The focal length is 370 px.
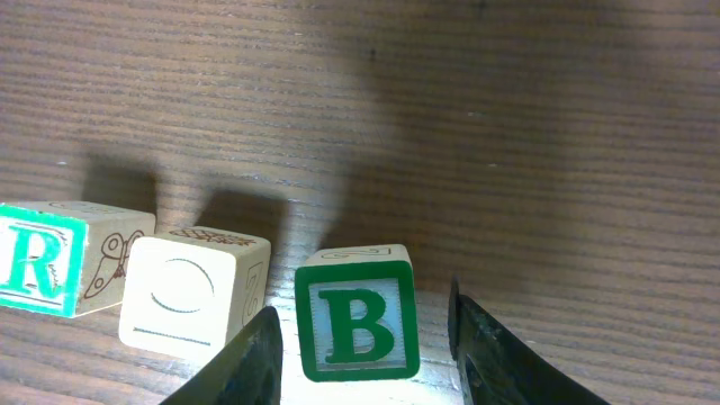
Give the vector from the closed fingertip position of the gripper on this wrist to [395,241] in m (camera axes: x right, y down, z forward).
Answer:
(0.013, -0.022, 0.025)

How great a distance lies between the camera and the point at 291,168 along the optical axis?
0.122 meters

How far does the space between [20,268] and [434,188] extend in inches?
4.76

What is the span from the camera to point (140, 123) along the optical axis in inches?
4.99

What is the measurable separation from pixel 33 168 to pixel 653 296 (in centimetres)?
21.4

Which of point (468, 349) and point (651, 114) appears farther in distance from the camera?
point (651, 114)

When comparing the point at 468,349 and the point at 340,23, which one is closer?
the point at 468,349

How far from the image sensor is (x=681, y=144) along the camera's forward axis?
0.112 metres

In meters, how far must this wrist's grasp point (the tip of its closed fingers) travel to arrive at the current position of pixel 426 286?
0.034

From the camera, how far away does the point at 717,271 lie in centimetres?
11.2

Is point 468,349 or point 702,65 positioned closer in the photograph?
point 468,349

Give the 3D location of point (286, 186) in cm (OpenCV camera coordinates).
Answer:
(-2.4, -0.5, 12.3)

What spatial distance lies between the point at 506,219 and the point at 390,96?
0.055 m

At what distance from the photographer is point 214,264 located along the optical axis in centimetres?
9.5

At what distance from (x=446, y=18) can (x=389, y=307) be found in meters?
0.092

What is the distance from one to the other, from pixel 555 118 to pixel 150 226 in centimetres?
13.8

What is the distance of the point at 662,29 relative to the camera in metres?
0.112

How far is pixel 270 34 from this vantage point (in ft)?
0.402

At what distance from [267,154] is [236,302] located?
0.162 ft

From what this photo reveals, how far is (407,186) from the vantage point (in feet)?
0.391

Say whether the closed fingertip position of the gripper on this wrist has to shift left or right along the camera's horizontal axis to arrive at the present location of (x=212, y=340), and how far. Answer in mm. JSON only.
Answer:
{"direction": "left", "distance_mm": 38}

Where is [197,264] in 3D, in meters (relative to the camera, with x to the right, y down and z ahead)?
(-0.042, 0.017, 0.095)

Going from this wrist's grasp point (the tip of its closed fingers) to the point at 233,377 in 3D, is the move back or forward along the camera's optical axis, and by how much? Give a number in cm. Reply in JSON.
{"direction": "back", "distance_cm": 3.3}

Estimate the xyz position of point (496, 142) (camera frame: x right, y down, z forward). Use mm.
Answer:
(45, -19, 117)

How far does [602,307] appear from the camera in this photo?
4.51 inches
